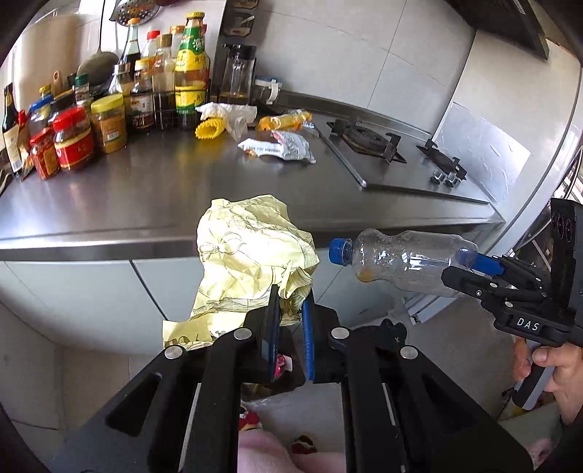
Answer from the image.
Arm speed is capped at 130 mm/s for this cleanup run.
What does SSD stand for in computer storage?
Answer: Solid-state drive
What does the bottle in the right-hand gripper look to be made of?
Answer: It looks like clear plastic.
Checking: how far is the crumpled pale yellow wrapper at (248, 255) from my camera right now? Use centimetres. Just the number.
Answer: 13.9
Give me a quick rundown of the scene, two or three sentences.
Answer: It's a kitchen seen through a wide-angle lens, with a dark countertop holding jars, bottles and some crumpled packaging, and a stove on the right. A black gripper in the foreground holds a crumpled pale yellow item. Another black gripper on the right holds a clear plastic bottle.
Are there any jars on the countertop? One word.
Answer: Yes
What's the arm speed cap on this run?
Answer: The arm speed cap is 130 mm/s.
